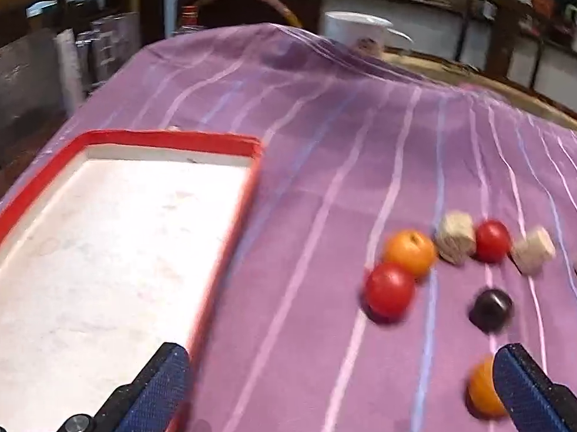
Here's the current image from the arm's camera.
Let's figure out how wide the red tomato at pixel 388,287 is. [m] 0.030
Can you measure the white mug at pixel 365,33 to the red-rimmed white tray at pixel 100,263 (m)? 0.466
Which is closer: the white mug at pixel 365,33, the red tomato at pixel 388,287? red tomato
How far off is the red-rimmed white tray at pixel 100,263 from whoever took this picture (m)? 0.211
